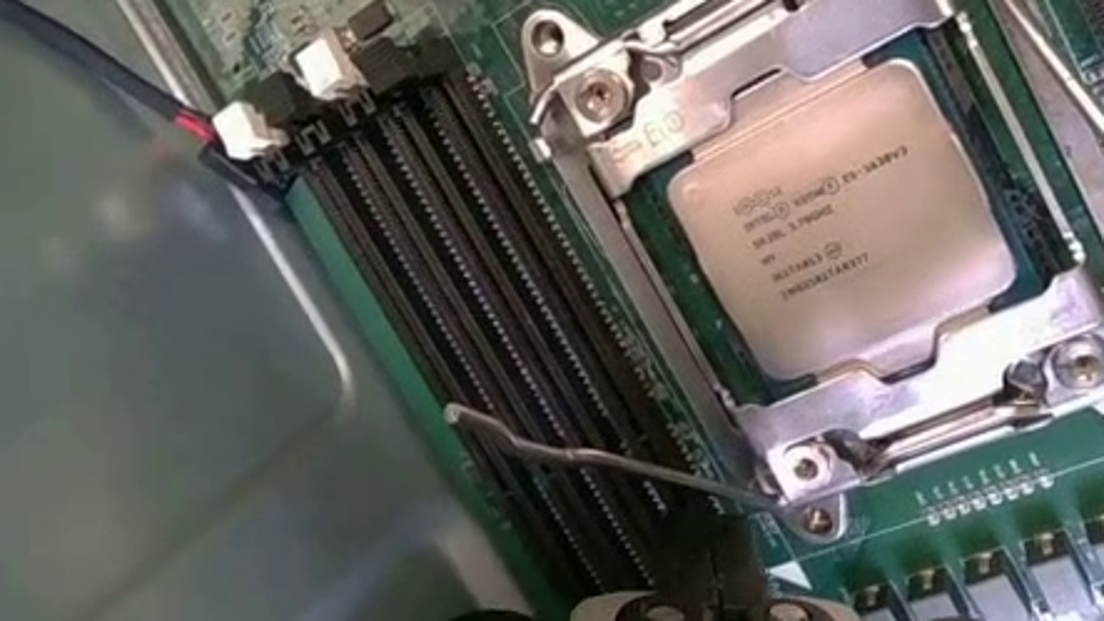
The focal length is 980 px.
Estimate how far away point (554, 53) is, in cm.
16.3
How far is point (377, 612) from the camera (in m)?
0.17
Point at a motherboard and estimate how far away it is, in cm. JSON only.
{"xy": [619, 6], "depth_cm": 15.8}
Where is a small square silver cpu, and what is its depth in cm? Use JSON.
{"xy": [841, 225], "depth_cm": 15.0}
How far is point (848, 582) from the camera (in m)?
0.18
